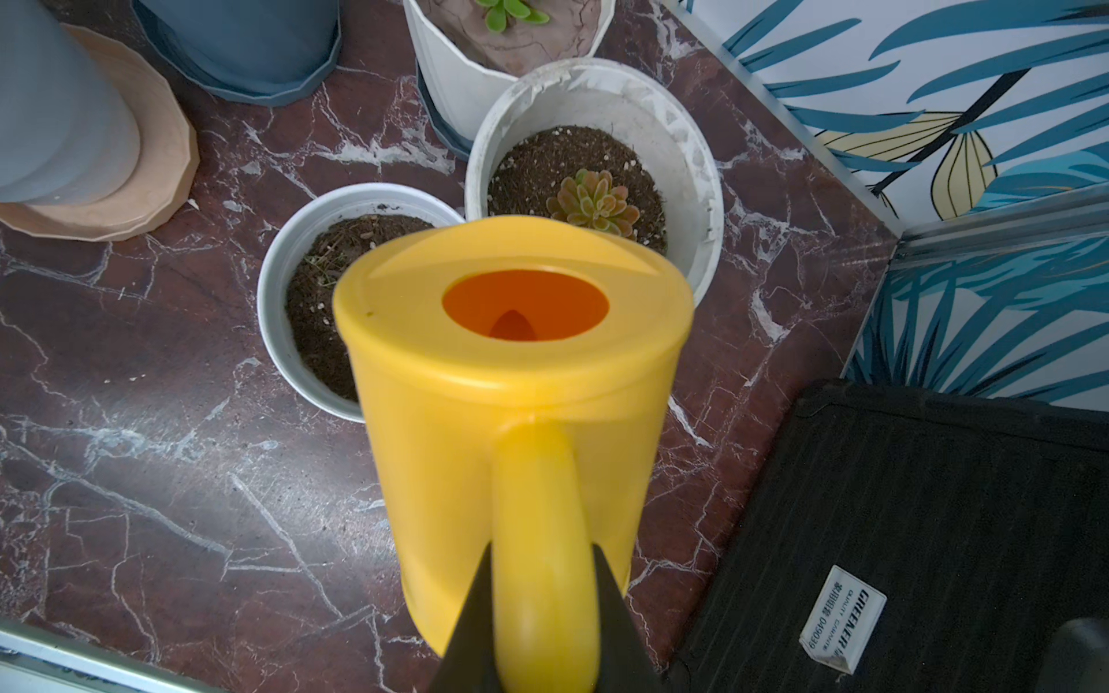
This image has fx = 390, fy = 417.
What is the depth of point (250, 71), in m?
0.282
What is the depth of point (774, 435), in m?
0.450
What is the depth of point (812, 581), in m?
0.332
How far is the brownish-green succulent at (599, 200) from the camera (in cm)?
27.1
